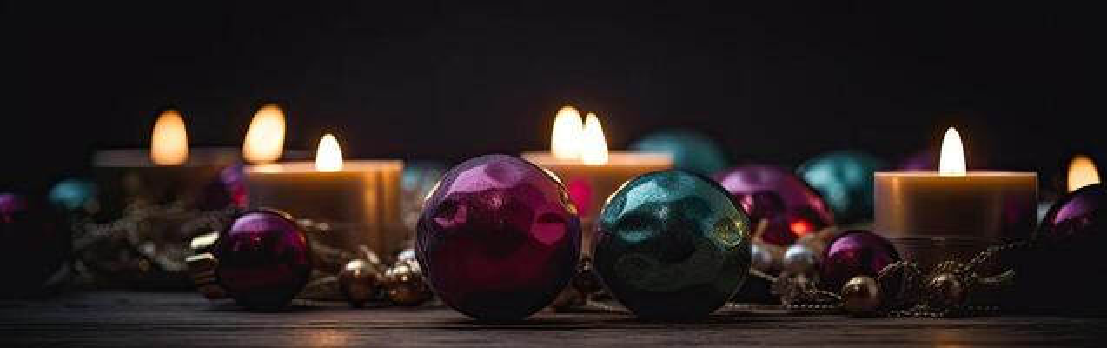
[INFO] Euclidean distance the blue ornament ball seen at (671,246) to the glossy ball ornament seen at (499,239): 6.8 centimeters
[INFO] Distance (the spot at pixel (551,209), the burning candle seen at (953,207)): 16.8 centimeters
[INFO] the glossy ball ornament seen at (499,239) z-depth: 95.0 centimeters
